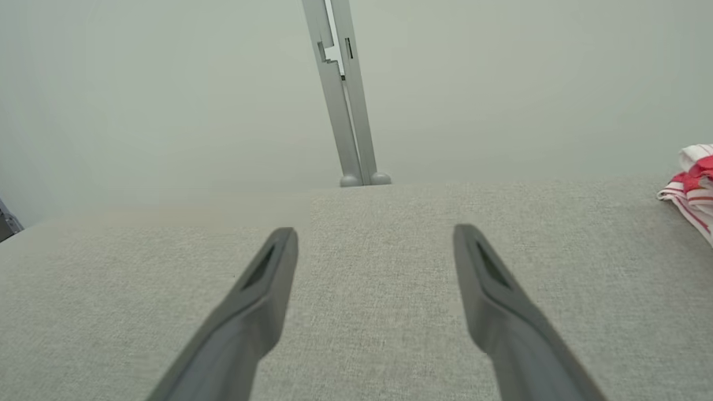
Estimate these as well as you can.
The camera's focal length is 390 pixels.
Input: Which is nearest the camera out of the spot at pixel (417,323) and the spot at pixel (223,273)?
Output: The spot at pixel (417,323).
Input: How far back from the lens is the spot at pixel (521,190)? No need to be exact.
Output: ~0.39 meters.
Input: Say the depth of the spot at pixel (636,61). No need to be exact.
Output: ~0.60 meters.
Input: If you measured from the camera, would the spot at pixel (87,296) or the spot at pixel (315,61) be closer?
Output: The spot at pixel (87,296).
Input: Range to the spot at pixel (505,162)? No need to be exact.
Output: ~0.73 meters.
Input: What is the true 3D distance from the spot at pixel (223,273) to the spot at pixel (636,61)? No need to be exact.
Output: ~0.68 meters.
